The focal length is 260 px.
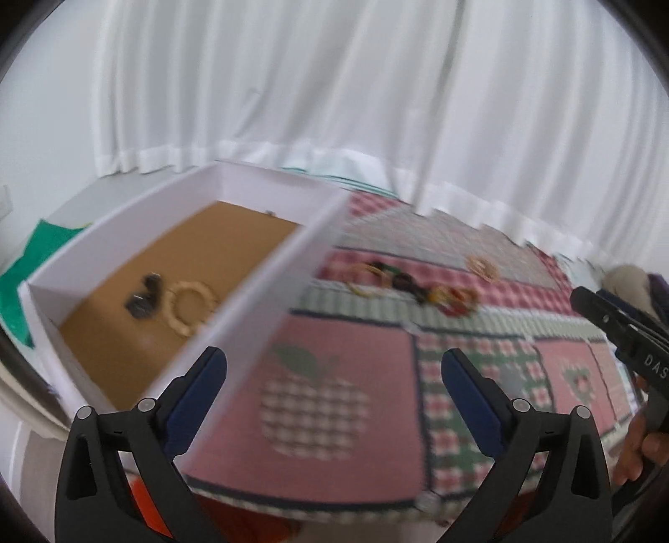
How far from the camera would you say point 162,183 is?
1.191ft

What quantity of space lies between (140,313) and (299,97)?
589 millimetres

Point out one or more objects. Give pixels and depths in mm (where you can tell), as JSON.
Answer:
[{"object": "patchwork cloth", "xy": [376, 397], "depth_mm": 255}, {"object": "black watch", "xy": [143, 306], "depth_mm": 260}, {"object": "wooden bead bracelet", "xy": [190, 303]}, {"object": "white box", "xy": [259, 288], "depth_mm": 218}, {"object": "green cloth", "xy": [25, 267]}]

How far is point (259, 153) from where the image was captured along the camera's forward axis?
0.64 meters

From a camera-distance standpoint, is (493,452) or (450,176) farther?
(450,176)

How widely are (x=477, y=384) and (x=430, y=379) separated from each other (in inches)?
9.13

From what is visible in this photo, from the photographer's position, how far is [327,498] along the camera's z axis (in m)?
0.17

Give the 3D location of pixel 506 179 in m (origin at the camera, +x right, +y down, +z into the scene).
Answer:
(0.481, -0.267, 0.558)

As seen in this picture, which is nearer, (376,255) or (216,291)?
(216,291)

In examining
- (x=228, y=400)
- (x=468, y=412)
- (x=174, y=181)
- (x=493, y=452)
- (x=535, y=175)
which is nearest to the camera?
(x=493, y=452)

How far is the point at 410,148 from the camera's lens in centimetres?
58.5

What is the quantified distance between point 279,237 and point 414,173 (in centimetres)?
40.4

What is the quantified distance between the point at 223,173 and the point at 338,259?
312 mm

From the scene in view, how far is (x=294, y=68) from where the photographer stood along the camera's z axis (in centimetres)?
48.2

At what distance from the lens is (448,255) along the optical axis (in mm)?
498

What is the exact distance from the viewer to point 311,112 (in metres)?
0.58

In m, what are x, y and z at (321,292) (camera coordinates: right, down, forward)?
(-0.015, 0.023, 0.365)

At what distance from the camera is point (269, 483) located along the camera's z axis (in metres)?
0.17
